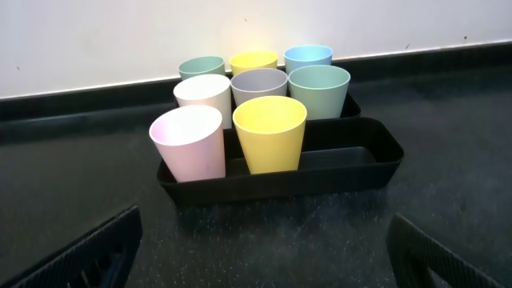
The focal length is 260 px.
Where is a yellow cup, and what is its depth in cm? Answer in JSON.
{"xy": [269, 117], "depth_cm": 29.8}
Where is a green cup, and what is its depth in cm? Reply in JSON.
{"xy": [318, 81], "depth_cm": 36.9}
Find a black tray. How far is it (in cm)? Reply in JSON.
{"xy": [353, 152], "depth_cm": 33.3}
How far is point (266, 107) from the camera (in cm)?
29.5
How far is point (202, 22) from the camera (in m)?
0.439
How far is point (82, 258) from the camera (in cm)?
6.6
